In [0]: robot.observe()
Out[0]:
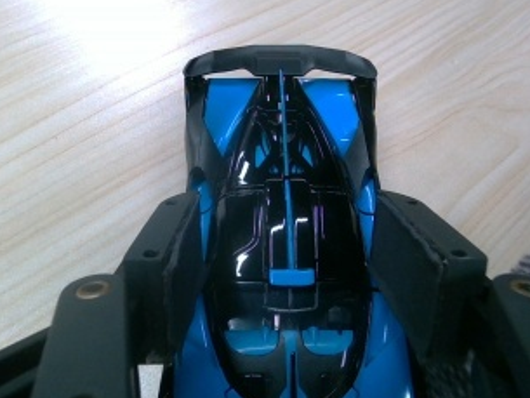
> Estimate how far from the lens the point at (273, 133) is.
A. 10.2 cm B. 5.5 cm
A
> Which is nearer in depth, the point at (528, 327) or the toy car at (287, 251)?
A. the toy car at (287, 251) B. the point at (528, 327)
B
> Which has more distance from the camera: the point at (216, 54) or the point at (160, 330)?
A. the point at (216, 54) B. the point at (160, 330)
A
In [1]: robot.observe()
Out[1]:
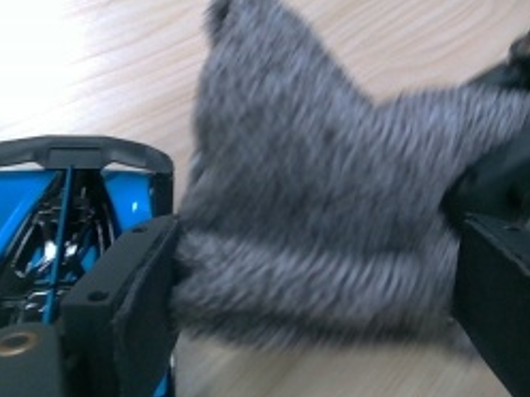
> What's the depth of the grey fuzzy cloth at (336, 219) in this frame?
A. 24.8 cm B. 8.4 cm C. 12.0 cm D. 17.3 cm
C
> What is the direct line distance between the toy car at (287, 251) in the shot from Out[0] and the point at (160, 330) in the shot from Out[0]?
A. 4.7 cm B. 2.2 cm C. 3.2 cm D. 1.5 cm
C
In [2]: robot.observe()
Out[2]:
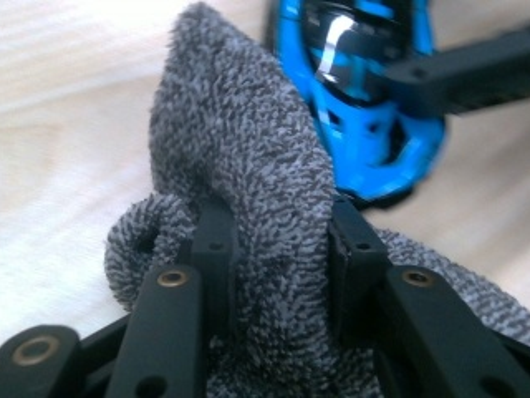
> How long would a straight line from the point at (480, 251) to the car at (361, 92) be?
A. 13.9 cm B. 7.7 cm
B
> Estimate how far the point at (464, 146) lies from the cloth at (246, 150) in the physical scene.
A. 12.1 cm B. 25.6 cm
A
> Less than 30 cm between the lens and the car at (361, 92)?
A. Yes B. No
A
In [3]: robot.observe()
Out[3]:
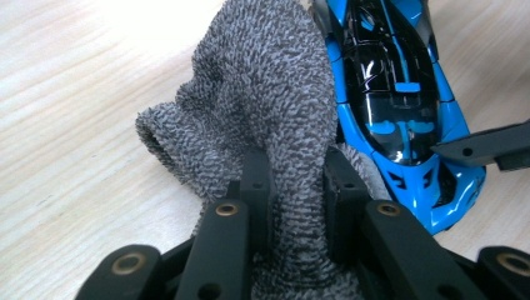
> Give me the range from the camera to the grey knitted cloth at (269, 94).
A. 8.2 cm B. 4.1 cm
A
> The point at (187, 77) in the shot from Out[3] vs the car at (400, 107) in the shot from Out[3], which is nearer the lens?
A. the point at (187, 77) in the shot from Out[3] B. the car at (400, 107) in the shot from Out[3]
B
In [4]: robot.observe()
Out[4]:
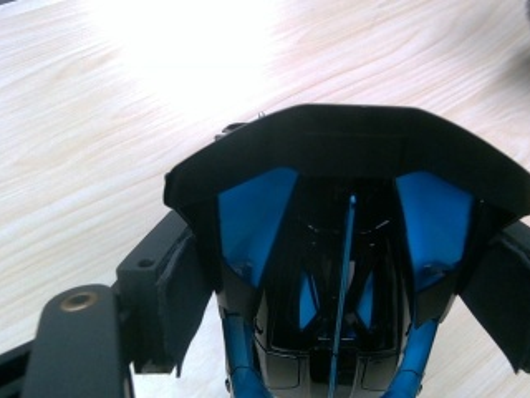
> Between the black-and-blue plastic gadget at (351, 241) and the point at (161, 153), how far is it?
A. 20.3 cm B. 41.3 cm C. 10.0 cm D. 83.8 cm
A
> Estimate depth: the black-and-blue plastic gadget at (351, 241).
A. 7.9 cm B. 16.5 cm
A
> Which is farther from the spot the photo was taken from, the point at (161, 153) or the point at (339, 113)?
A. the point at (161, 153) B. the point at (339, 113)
A
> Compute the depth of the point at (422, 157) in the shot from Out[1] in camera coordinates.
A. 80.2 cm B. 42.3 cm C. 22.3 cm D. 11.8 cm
D
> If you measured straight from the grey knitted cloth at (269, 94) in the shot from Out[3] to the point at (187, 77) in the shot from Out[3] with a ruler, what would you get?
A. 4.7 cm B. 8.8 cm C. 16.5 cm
B
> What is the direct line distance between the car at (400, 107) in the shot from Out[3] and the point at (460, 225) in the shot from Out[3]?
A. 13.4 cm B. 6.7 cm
B
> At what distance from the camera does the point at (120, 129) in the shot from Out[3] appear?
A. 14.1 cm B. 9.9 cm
A
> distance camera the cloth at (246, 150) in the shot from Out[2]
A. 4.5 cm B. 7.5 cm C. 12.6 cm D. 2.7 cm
B
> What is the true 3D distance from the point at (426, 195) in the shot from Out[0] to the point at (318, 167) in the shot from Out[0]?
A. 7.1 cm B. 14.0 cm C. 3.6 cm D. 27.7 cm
A
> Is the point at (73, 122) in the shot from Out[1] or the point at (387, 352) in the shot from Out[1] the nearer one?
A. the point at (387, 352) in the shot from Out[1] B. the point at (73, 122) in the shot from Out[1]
A
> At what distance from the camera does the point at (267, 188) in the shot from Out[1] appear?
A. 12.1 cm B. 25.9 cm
A
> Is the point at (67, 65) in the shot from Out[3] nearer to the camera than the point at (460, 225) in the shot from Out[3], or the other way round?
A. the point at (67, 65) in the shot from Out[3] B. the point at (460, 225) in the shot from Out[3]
B
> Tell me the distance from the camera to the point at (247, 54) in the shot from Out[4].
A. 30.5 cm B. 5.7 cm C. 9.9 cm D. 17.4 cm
A
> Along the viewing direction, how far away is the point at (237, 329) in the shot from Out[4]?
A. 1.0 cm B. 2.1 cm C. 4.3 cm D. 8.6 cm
D
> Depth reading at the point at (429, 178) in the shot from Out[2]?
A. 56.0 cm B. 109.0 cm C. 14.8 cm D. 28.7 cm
C
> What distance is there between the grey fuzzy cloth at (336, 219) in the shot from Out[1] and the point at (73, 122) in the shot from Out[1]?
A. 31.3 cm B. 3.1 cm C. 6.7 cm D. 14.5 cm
D
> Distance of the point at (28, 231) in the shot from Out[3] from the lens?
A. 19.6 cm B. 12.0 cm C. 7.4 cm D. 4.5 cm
B
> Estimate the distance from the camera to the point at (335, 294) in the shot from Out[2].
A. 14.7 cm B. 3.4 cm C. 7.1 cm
C
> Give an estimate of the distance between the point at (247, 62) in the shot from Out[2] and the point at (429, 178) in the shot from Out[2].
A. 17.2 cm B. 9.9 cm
B
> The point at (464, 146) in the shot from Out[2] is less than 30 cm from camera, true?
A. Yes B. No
A
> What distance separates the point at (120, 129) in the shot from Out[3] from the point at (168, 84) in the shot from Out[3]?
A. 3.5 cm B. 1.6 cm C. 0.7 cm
A
